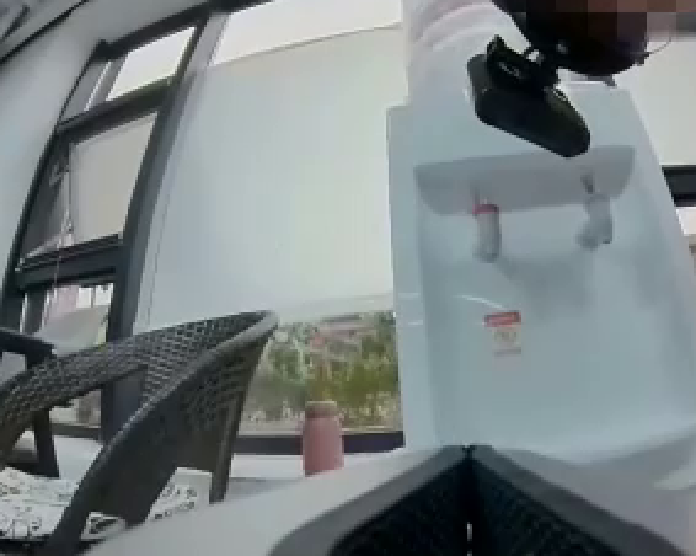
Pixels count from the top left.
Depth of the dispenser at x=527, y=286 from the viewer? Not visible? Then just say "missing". Approximately 33 cm.
